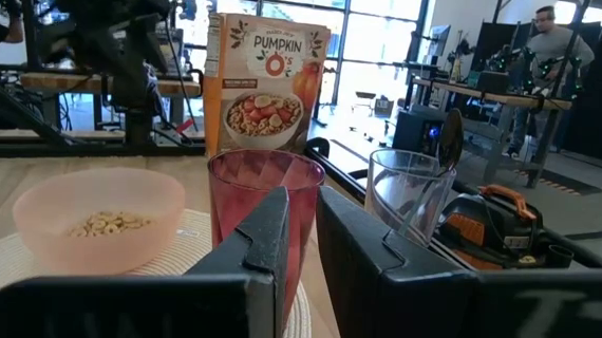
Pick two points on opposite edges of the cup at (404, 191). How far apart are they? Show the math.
Physical span ≈ 7.6 cm
Endpoints: (367, 177), (443, 207)
Span in the image = √((443 - 367)² + (207 - 177)²) = 82 px
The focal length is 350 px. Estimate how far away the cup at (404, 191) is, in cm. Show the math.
Depth = focal length × physical span / span in the image = 350 × 7.6 / 82 = 32.4 cm
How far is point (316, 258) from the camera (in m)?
0.41
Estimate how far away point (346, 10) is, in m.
4.95
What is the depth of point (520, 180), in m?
3.40
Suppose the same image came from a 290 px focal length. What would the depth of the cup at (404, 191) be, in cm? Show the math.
Depth = focal length × physical span / span in the image = 290 × 7.6 / 82 = 26.9 cm
